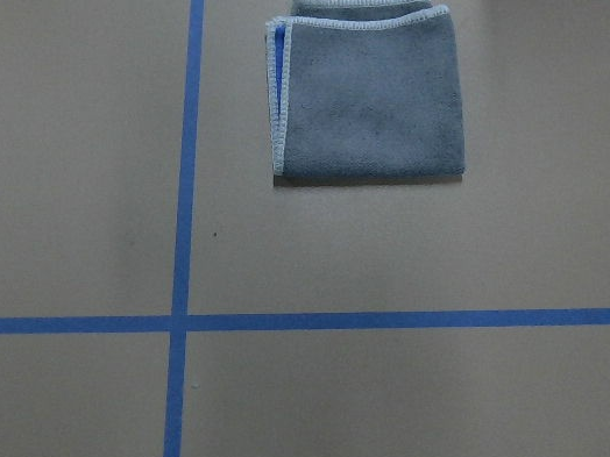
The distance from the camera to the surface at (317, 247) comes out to 0.354 m.
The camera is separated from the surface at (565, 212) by 0.361 m.
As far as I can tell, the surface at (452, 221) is 0.359 m from the camera.
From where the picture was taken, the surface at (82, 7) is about 0.400 m away.
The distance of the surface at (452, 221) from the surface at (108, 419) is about 0.251 m.
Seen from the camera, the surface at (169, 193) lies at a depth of 0.363 m.
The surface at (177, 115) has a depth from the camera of 0.377 m.
